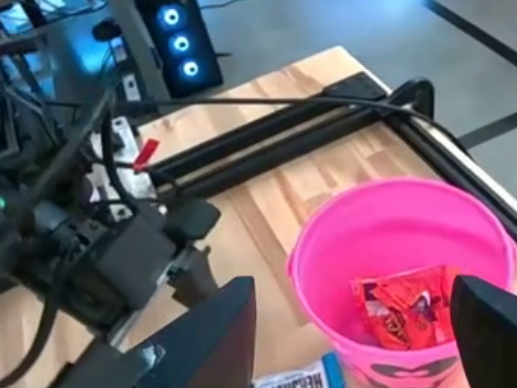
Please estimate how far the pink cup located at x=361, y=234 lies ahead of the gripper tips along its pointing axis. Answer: 27.8 centimeters
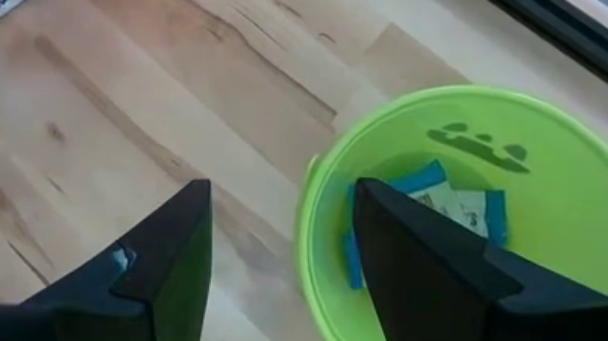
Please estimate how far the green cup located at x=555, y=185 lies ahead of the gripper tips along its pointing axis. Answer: 12.6 centimeters
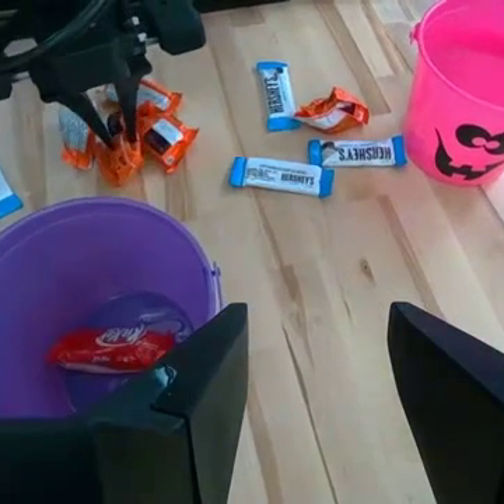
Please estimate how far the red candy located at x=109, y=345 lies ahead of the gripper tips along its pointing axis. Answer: 18.9 centimeters
